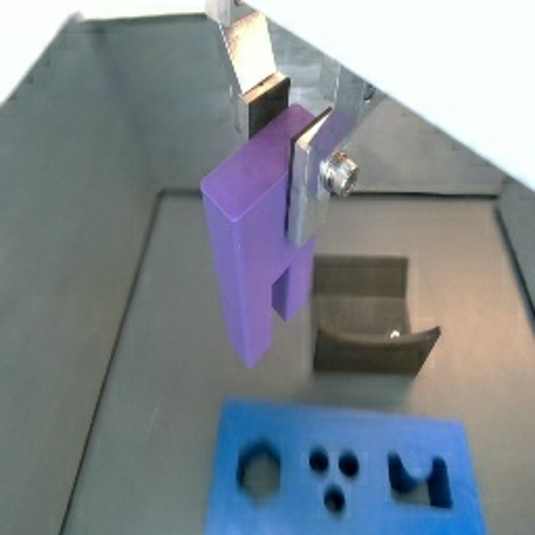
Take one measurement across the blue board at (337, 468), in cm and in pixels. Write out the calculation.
Actual span ≈ 22.7 cm
Endpoints: (214, 468), (471, 468)
Apparent span = 471 − 214 = 257 px
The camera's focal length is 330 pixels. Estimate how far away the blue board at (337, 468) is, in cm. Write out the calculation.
Distance from the camera = focal length × actual span ÷ apparent span = 330 × 22.7 ÷ 257 = 29.1 cm
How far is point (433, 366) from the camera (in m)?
0.379
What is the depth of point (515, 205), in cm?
47.2
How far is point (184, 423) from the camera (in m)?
0.367
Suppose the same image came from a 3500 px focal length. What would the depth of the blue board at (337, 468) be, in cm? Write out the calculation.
Distance from the camera = focal length × actual span ÷ apparent span = 3500 × 22.7 ÷ 257 = 309.1 cm
